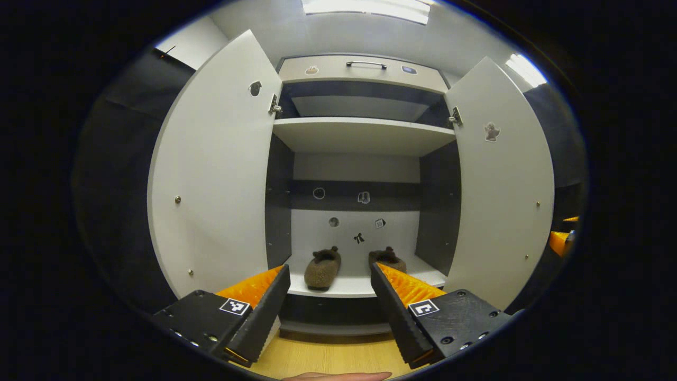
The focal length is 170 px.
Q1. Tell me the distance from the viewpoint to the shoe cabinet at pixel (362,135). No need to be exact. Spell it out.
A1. Four hundred sixteen millimetres

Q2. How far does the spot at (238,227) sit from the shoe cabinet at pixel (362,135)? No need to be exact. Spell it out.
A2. Three hundred seventy-one millimetres

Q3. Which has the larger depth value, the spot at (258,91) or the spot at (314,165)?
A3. The spot at (314,165)

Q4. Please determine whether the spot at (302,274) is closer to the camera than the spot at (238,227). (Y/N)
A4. N

